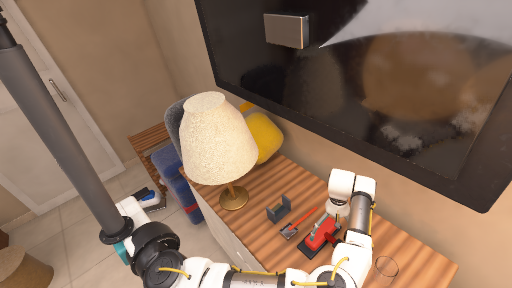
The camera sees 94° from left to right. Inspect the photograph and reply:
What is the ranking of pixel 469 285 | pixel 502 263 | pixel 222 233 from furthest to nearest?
1. pixel 222 233
2. pixel 469 285
3. pixel 502 263

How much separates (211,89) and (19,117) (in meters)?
1.623

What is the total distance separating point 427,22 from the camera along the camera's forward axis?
51.8 centimetres

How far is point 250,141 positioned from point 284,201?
0.359 meters

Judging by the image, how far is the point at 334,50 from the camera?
728 millimetres

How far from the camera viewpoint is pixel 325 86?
82.4 cm

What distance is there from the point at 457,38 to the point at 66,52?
2635 millimetres

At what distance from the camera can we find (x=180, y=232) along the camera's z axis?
205.7 cm

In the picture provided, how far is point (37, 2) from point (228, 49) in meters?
1.776

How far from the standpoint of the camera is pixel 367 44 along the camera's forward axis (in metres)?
0.642

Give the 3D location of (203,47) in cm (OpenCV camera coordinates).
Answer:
(-39.0, -71.8, 178.6)

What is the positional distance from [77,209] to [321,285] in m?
2.782

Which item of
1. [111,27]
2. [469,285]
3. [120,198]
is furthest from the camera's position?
[120,198]

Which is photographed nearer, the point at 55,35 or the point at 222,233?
the point at 222,233

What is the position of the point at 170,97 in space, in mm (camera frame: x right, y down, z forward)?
(-1002, -545, 2815)

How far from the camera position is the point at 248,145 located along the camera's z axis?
971 mm

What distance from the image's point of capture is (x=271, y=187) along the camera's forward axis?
128.8 centimetres

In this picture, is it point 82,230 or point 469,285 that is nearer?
point 469,285

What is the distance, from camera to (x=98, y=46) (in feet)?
7.167

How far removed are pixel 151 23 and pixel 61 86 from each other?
100.0cm

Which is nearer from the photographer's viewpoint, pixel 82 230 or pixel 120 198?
pixel 82 230

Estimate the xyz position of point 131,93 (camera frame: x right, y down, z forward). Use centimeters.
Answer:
(-131.0, -53.1, 252.6)

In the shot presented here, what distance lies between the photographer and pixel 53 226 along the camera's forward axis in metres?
2.304
